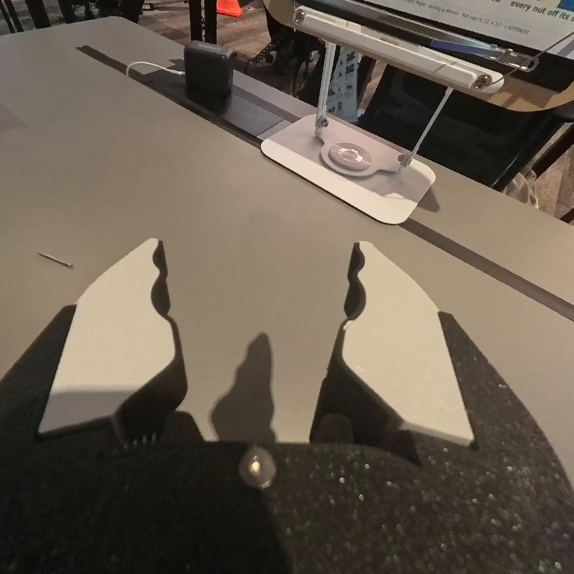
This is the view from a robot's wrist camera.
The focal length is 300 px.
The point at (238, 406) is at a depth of 23.3 cm.
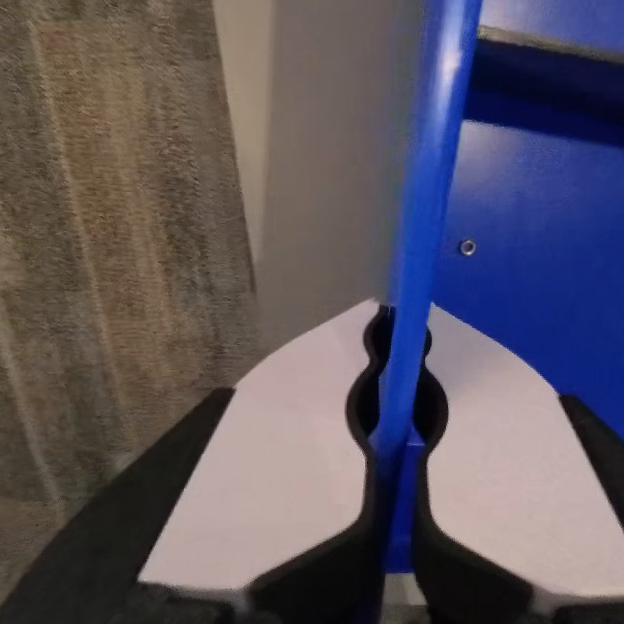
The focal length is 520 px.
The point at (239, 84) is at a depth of 21.6 cm.
